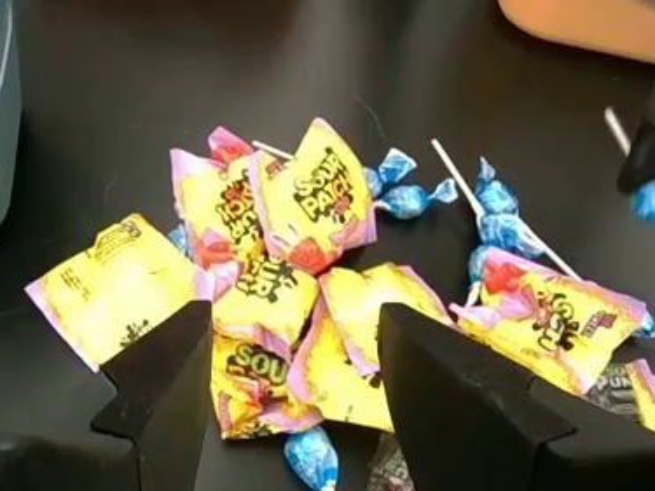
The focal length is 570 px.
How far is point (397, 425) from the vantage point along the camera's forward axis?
0.323 ft

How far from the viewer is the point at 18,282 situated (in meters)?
0.276

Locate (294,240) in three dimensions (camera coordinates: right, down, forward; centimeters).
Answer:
(-1.8, -0.3, 28.7)

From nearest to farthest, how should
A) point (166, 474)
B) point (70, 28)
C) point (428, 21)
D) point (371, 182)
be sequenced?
point (166, 474) < point (371, 182) < point (70, 28) < point (428, 21)

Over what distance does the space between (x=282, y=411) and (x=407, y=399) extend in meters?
0.160

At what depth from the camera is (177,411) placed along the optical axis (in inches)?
2.89

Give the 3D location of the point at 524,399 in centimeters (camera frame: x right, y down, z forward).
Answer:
(2.3, 1.8, 7.2)

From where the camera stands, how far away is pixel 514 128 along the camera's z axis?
1.326ft

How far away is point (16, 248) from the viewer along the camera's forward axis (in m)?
0.287

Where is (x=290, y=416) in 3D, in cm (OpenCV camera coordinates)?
(-1.6, 7.3, 24.2)

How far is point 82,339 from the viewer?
0.259 metres

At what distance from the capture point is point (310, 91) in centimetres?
39.3

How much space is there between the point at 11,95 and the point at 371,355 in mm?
226

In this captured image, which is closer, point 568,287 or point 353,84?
point 568,287

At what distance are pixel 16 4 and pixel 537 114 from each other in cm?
39.4

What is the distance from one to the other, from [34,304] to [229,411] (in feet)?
0.385

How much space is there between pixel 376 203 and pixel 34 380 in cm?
20.5

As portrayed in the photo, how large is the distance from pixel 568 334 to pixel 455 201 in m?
0.111

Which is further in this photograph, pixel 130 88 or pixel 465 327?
pixel 130 88

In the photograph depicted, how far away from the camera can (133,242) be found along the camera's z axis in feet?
0.933

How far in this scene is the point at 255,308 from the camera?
25.5 cm

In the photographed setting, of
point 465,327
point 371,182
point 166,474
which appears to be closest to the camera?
point 166,474

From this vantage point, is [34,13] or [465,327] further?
[34,13]
